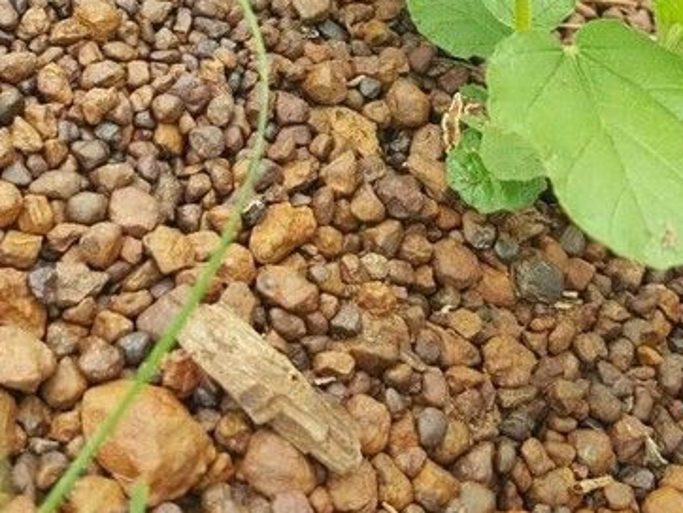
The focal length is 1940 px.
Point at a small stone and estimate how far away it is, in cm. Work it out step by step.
Pixel: (149, 440)
Edges: (87, 391), (200, 481)
Apparent span = √((200 - 87)² + (481 - 391)²) = 144 px
Actual span ≈ 1.9 cm
Depth = focal length × actual span / apparent span = 1940 × 1.9 / 144 = 25.6 cm
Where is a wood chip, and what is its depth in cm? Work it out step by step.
Pixel: (270, 387)
Edges: (191, 317), (357, 463)
Apparent span = √((357 - 191)² + (463 - 317)²) = 221 px
Actual span ≈ 3.0 cm
Depth = focal length × actual span / apparent span = 1940 × 3.0 / 221 = 26.3 cm
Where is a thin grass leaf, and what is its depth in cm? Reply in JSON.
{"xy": [193, 293], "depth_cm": 23.9}
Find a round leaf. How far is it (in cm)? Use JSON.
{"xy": [619, 138], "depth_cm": 26.6}
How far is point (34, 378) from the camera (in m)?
0.261
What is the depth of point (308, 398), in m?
0.268
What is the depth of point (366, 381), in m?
0.278
